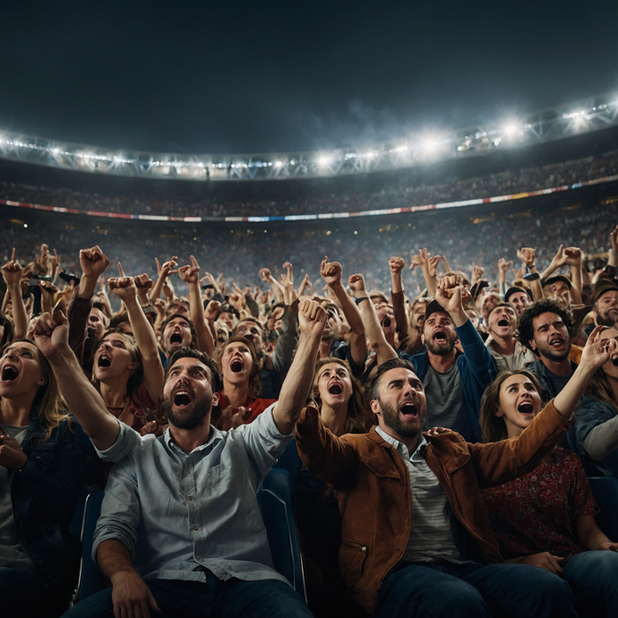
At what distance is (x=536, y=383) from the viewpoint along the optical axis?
3.03 m

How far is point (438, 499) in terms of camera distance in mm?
2525

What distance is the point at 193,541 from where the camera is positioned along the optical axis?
2182mm

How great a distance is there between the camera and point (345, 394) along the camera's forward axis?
329 centimetres

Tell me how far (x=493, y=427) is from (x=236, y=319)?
388 cm

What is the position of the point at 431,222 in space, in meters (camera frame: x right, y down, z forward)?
(5.94, -4.20, 23.67)

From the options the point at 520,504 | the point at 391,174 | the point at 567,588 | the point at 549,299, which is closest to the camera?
the point at 567,588

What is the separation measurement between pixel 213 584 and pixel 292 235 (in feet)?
76.8

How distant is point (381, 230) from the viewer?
24.3 meters

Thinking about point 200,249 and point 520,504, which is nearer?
point 520,504

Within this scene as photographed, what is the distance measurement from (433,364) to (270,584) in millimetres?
2328

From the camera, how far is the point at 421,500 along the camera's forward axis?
2.52 meters

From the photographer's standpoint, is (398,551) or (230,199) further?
(230,199)

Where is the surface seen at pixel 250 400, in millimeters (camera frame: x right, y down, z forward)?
(-440, 688, 3650)

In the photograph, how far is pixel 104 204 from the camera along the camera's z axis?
23.8 metres

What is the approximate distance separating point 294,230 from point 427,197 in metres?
6.82

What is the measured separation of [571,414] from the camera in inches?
98.1

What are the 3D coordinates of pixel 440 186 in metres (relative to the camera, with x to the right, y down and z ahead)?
(6.42, -5.98, 23.81)

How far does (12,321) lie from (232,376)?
2.20 m

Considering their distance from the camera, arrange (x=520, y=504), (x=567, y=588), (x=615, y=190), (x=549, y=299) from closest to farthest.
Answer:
(x=567, y=588) → (x=520, y=504) → (x=549, y=299) → (x=615, y=190)

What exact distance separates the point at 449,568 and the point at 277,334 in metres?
3.86

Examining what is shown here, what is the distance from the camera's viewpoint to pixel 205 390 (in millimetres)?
2580

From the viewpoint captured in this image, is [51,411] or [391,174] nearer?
[51,411]
